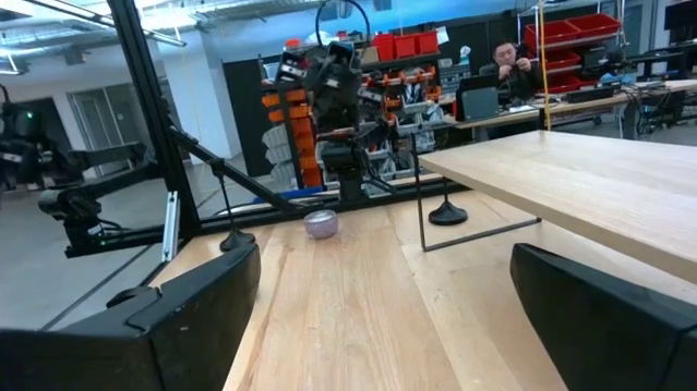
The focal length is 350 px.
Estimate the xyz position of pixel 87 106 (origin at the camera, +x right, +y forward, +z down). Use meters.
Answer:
(-3.586, 4.842, -1.230)

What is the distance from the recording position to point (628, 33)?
14.980 feet

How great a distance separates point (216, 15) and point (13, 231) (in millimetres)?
3737

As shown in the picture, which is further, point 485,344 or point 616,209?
point 485,344

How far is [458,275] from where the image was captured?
0.457 meters

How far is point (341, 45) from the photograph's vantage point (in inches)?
24.25

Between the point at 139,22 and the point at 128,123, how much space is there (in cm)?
507.1

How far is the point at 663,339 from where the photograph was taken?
0.196 ft

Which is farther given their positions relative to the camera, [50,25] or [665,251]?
[50,25]

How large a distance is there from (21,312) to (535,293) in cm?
337.4

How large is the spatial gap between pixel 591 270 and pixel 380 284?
0.395m

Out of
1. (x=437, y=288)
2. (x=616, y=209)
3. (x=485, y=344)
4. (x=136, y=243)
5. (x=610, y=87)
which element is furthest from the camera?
(x=610, y=87)

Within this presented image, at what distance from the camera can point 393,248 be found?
0.560 m

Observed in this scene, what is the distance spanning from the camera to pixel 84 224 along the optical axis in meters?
0.768

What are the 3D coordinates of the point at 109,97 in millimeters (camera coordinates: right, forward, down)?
(-3286, 4845, -1351)

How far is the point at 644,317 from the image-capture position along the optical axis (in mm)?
63

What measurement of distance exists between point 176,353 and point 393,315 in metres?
0.360

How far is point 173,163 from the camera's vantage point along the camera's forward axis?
728 millimetres

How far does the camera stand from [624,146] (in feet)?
1.201

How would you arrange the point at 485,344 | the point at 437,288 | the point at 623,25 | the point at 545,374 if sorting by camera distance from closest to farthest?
the point at 545,374 → the point at 485,344 → the point at 437,288 → the point at 623,25

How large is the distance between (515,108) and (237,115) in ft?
11.345

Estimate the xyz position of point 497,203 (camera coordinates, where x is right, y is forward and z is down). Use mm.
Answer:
(284, 669, 15)

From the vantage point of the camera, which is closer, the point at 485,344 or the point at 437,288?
the point at 485,344
